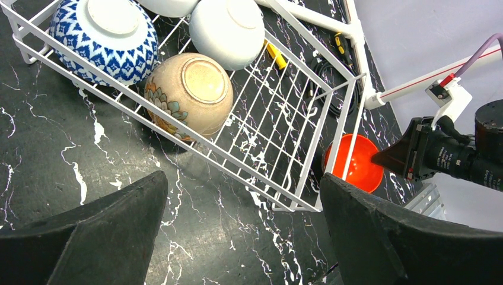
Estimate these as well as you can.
side-to-side offset of the tan bowl at (189,86) from fingertips
Use centimetres. Format: JSON Positive means left. -> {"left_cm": 6}
am I lined up on the white bowl at (226,25) to within 3 centimeters
Format: JSON -> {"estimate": false}
Operator check: the rack at (255,146) left or right of TCP? Format: JSON -> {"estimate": "right"}
What's the range from the camera to the tan bowl at (189,86) (centimetres)? Format: JSON -> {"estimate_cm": 29}
Left or right: where is the red-orange bowl at (365,172) relative to the jaws? Format: JSON -> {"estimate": "right"}
